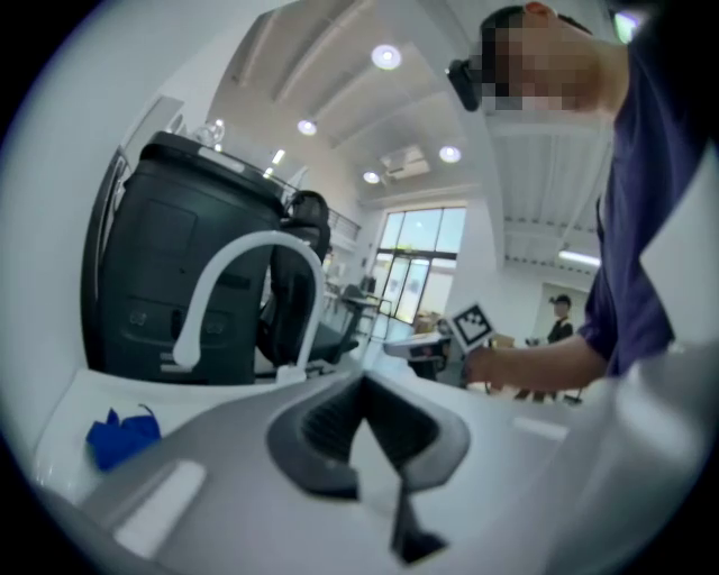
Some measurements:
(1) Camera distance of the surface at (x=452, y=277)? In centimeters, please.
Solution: 431.5 centimeters
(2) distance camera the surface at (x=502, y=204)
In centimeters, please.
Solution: 170.4 centimeters
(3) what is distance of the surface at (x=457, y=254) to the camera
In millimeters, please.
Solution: 4333 millimeters
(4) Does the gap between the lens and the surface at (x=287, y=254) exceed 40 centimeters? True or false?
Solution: true
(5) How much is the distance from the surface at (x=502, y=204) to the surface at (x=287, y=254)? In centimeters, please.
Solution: 258.9 centimeters
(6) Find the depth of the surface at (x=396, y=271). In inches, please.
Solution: 231.8 inches
